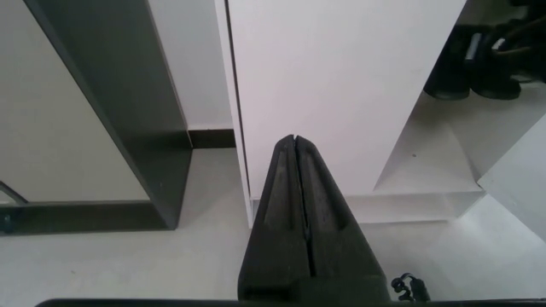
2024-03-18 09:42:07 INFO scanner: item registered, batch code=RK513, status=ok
1. From this vantage point, how far off is point column 37, row 197? (Unit: cm)
From the viewpoint of this photo, point column 37, row 197 is 55.7 cm away.
2. Please tell me the depth of point column 184, row 57 as seen from the camera. (Unit: cm)
Point column 184, row 57 sits 64.2 cm from the camera.
3. What's the depth of the dark strip at column 212, row 139 in this frame? (Unit: cm)
Along the camera's viewing axis, the dark strip at column 212, row 139 is 84.5 cm out.
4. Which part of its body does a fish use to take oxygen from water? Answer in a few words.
Its gills
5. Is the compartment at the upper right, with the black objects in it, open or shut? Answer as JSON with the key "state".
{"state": "open"}
6. closer one? the point at column 200, row 59 / point column 85, row 41
Of the point at column 200, row 59 and point column 85, row 41, the camera is closer to point column 85, row 41.
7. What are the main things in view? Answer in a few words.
Cabinets, black objects, floor, black gripper
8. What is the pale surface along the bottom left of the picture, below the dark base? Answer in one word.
Floor
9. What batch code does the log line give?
The batch code in the log line is RK513.
